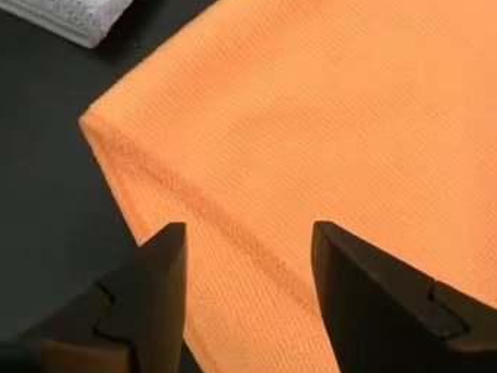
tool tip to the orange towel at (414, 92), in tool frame 6.8 cm right, 1.9 cm up and 8.1 cm forward.
